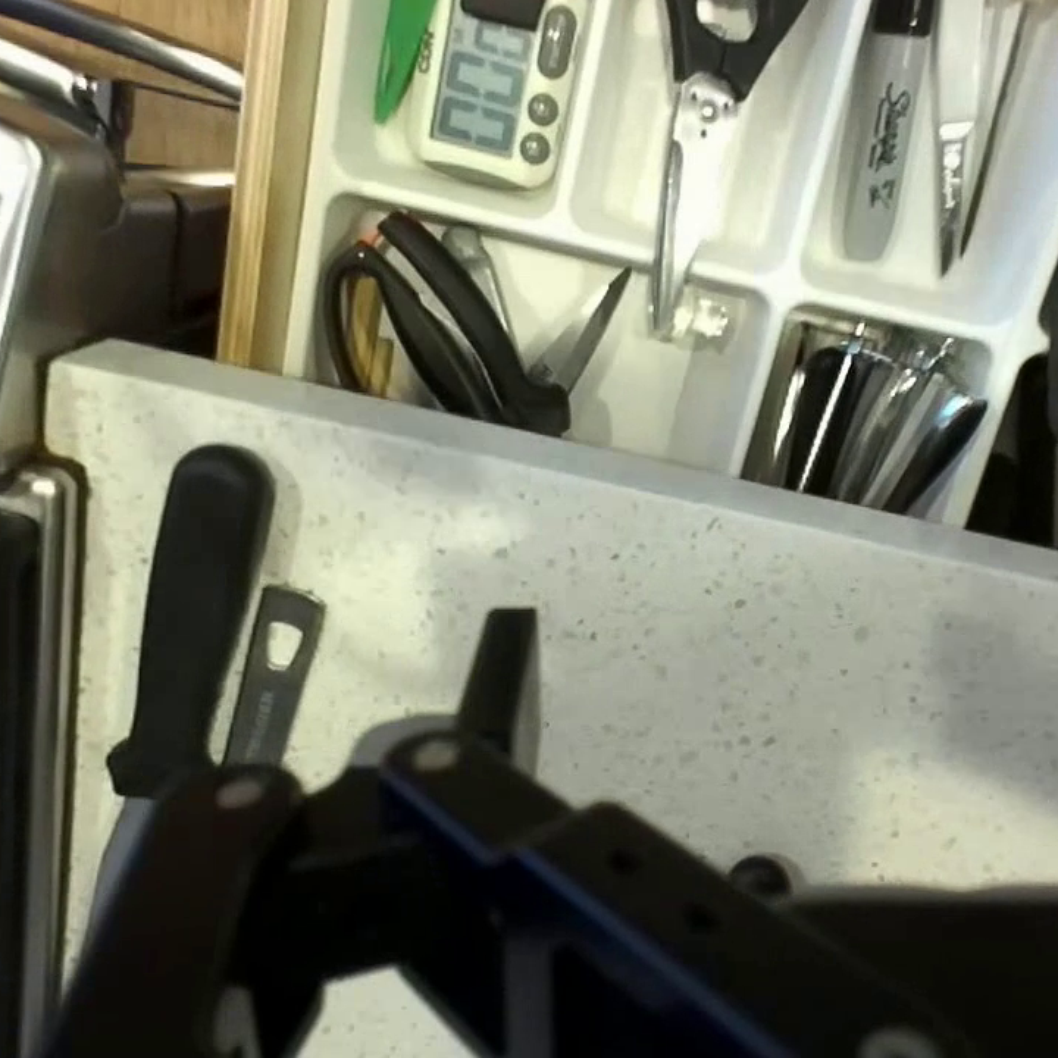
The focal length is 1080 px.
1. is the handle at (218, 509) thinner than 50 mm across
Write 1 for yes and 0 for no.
1
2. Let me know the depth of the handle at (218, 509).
Looks like 34.7 cm.
